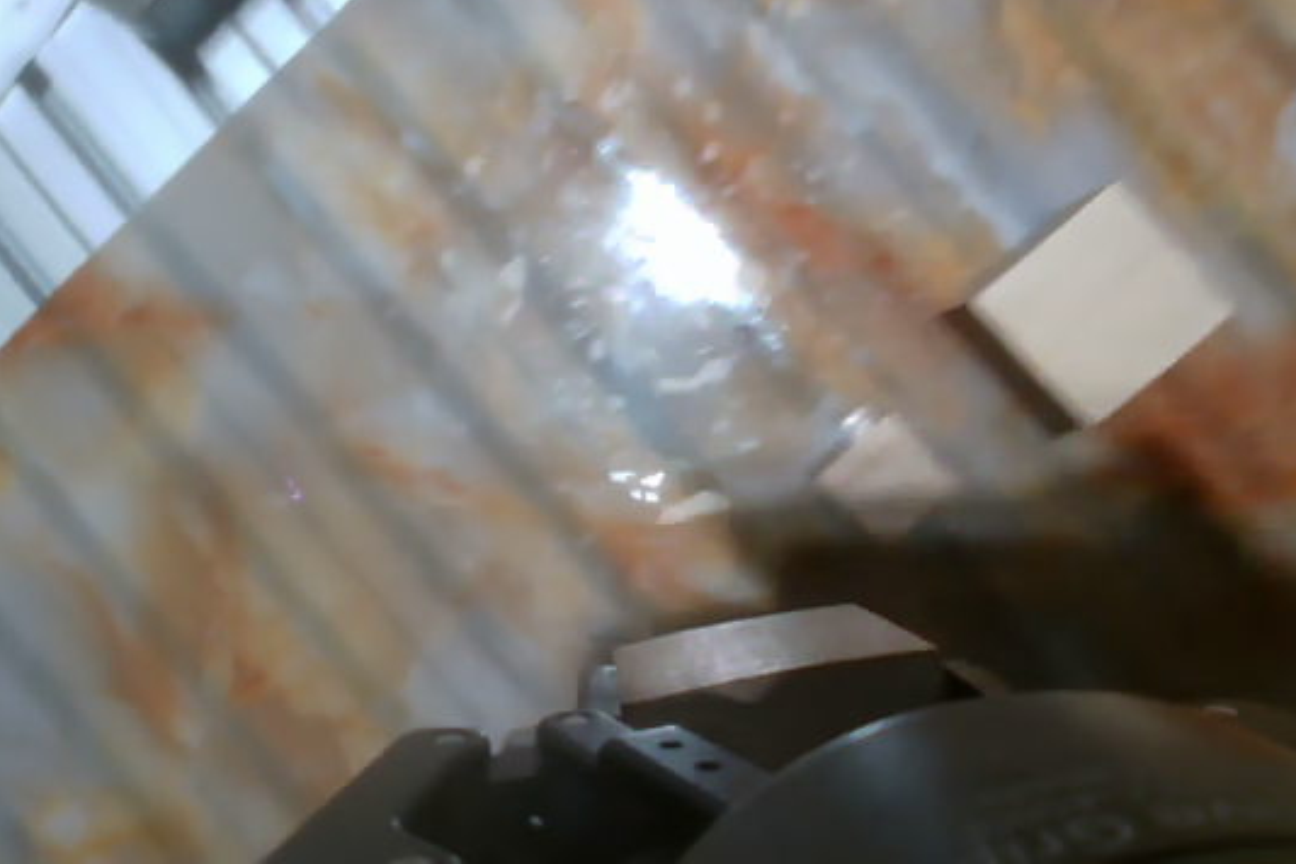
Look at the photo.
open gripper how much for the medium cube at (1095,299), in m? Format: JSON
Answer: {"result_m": 0.050}
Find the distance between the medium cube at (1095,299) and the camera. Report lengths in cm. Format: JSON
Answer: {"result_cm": 30.4}
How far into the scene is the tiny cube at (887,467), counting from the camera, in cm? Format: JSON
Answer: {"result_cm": 32.7}
